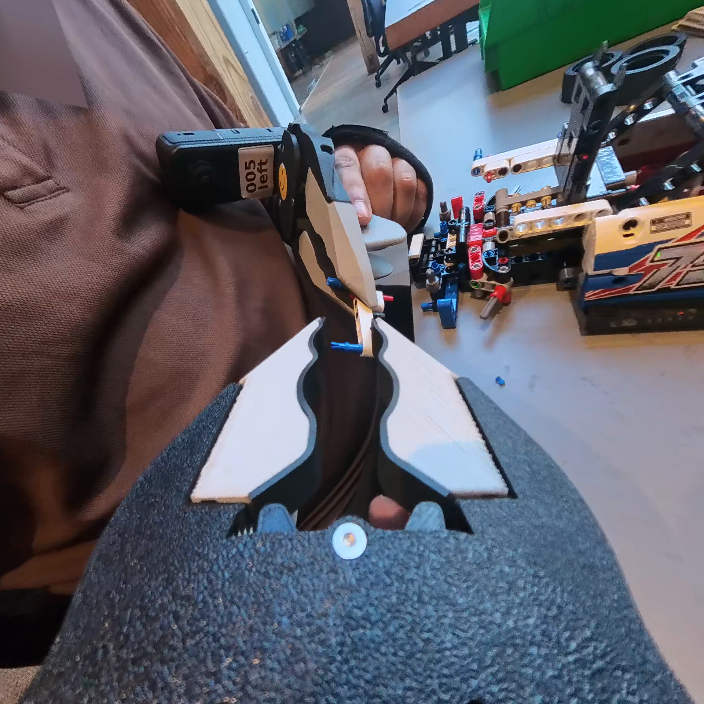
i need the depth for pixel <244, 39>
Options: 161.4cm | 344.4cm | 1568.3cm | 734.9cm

344.4cm

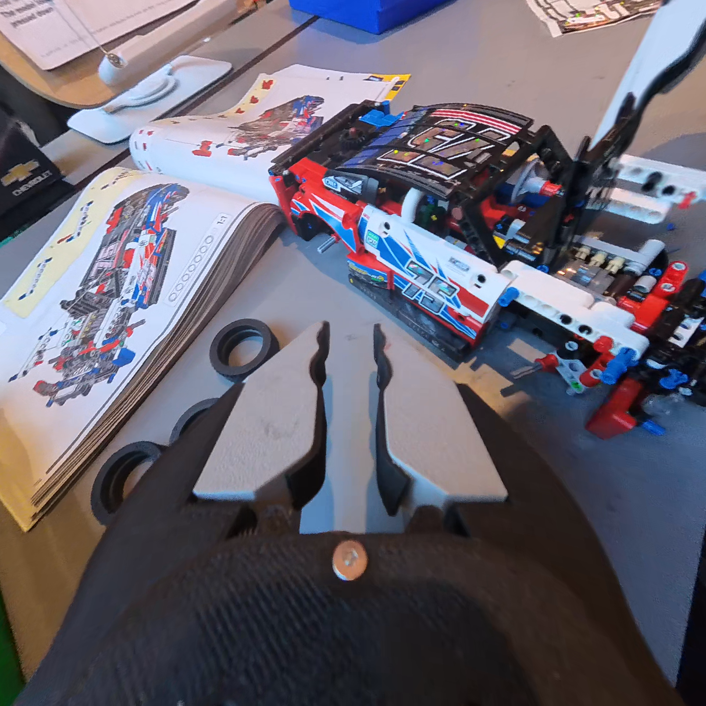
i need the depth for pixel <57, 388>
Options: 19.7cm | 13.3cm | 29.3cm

19.7cm

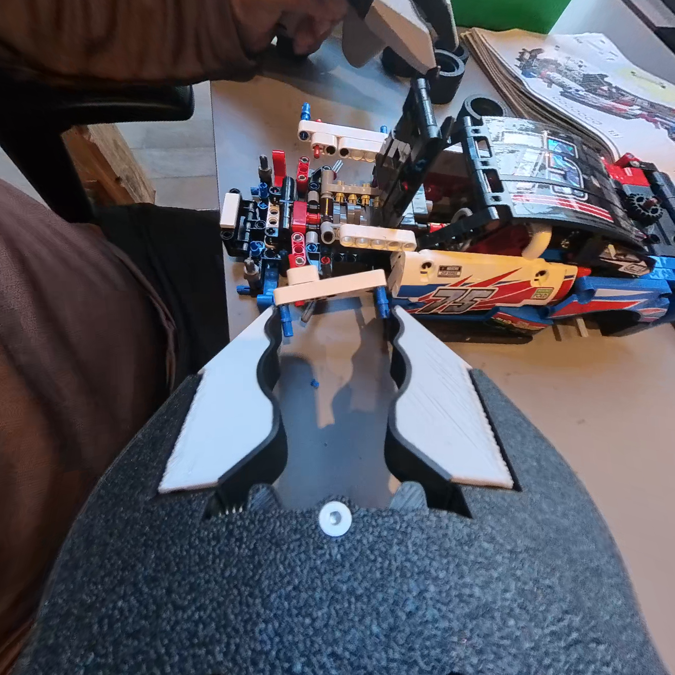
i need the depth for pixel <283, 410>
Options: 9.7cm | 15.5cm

15.5cm

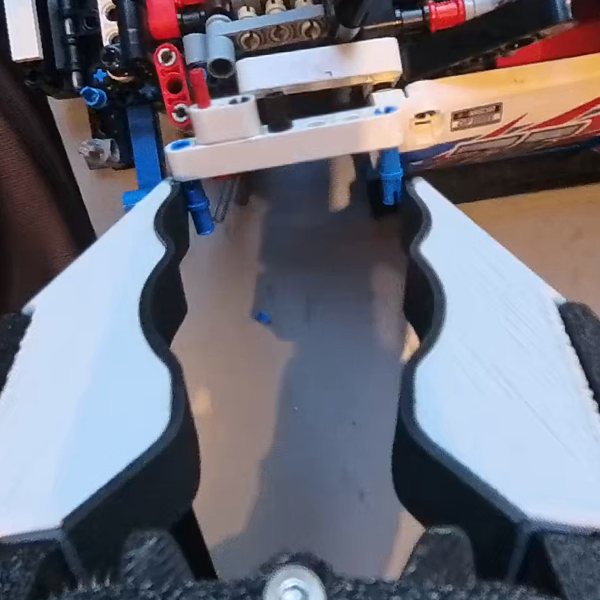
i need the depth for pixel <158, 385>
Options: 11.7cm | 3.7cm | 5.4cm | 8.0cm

8.0cm

